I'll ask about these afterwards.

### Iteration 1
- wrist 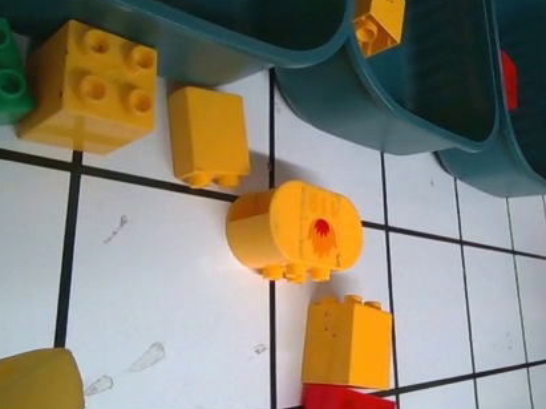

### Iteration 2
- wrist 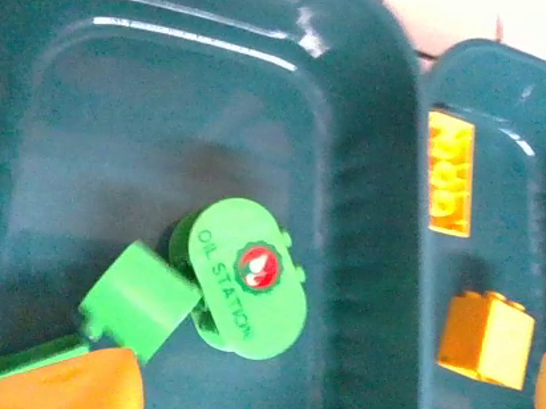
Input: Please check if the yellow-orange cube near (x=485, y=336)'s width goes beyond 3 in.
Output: no
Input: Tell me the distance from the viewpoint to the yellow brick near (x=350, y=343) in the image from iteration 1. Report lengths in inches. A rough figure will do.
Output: 10 in from the camera.
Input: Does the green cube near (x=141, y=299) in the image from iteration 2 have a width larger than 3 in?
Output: no
